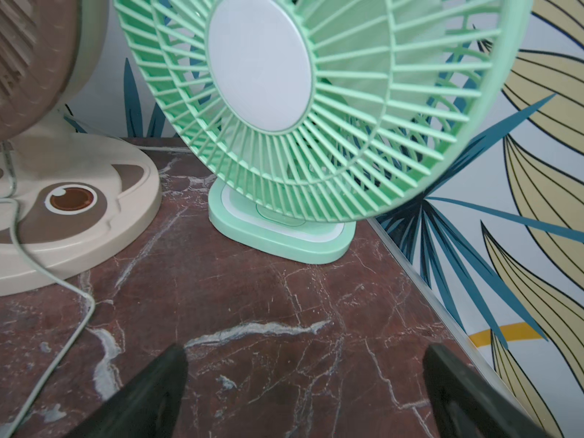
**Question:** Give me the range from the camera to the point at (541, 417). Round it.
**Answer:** 10 inches, roughly.

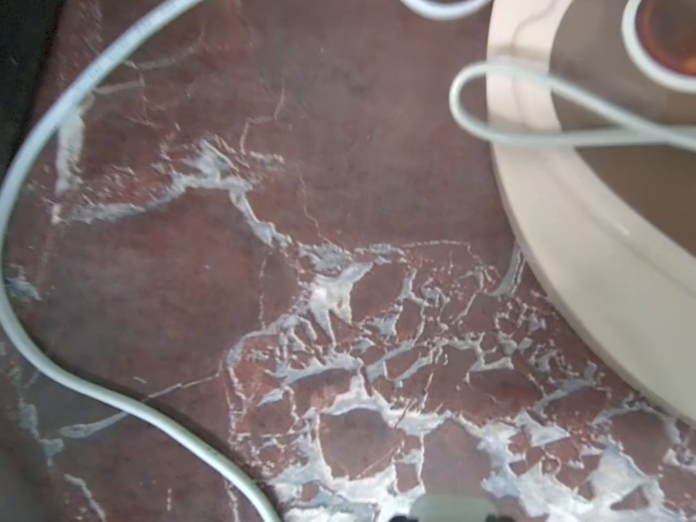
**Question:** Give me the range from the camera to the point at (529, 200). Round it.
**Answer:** 6 inches, roughly.

